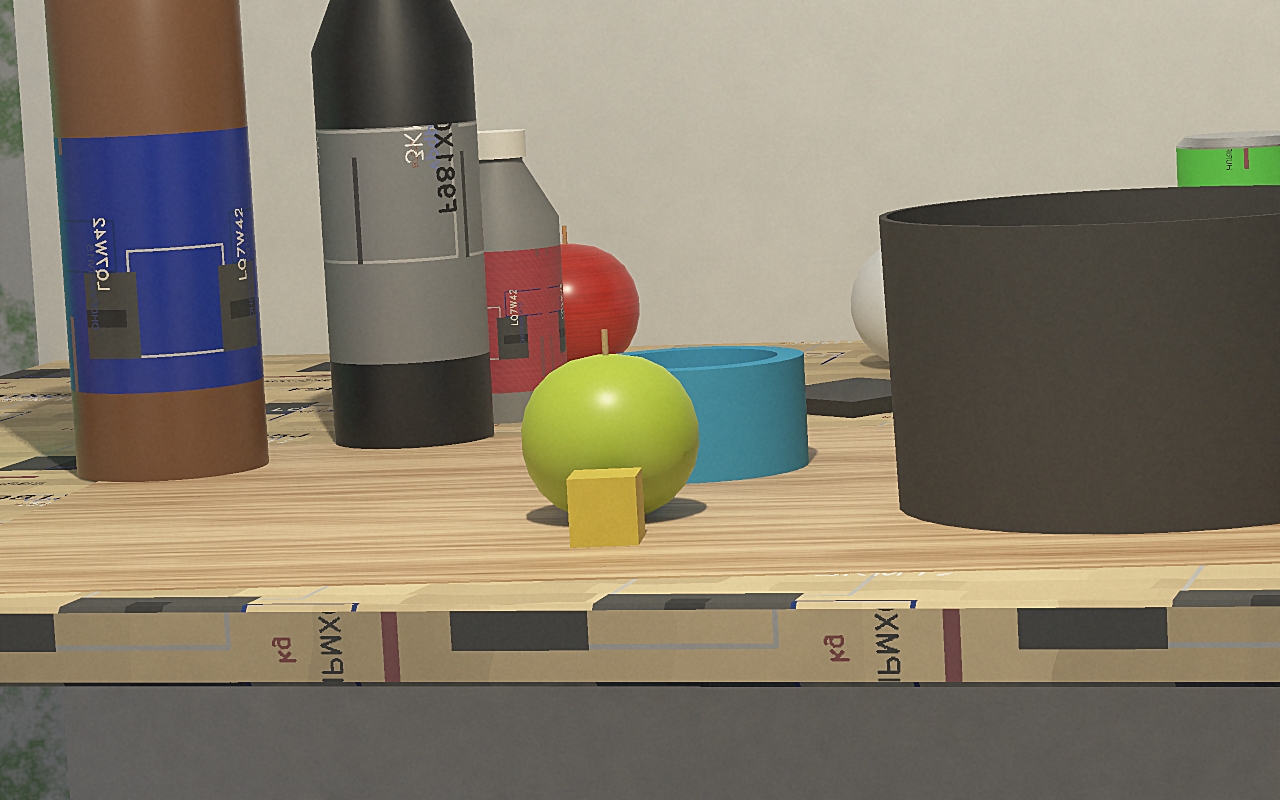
Query: Figure out whether pixel column 45, row 83 or the block near column 605, row 507 is nearer the camera.
Result: The block near column 605, row 507.
Query: Figure out whether pixel column 708, row 529 or pixel column 393, row 227 is nearer the camera.
Result: Pixel column 708, row 529.
Query: Figure out whether pixel column 844, row 625 or pixel column 517, row 394 is nearer the camera.
Result: Pixel column 844, row 625.
Query: Figure out whether pixel column 607, row 36 or pixel column 493, row 184 is nearer the camera.
Result: Pixel column 493, row 184.
Query: dist the block near column 605, row 507 to pixel column 517, row 394?
Result: 1.4 feet.
